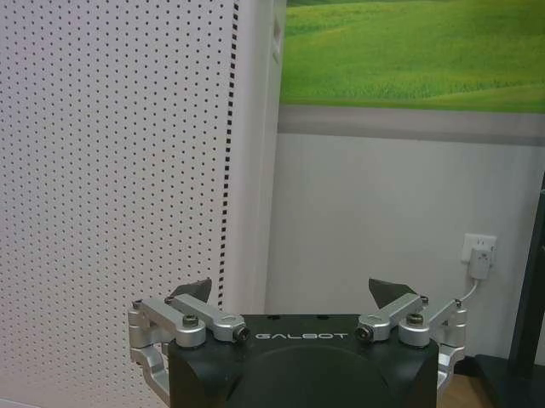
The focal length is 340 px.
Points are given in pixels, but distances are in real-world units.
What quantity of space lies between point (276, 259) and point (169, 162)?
0.63m

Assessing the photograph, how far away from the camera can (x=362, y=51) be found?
95.0 cm

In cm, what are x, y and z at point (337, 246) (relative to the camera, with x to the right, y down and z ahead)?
(19.8, 11.2, 104.4)

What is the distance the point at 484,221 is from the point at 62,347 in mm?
1069

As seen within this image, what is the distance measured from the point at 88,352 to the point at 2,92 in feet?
1.58

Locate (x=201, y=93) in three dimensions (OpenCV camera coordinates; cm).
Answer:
(-11.0, -17.8, 50.7)

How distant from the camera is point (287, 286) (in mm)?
1098

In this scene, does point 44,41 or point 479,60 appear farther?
point 479,60

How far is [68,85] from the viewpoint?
0.55m

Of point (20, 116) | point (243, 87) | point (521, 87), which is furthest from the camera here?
point (521, 87)

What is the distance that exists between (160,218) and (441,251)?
32.07 inches

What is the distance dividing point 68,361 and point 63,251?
0.21m

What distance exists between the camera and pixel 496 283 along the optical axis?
3.168ft

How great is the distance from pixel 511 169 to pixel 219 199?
842mm

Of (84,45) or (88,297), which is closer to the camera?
(84,45)

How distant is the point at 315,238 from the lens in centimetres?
105.4

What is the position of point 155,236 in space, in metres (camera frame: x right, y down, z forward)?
(-0.195, 0.044, 0.553)

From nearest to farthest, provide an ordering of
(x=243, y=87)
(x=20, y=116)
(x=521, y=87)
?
1. (x=243, y=87)
2. (x=20, y=116)
3. (x=521, y=87)

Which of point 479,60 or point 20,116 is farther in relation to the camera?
point 479,60

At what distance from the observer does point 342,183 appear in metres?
1.01

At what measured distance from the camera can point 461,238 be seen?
968 millimetres

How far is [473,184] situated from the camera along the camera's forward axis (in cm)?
94.2

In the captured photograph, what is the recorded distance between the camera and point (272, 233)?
42.49 inches
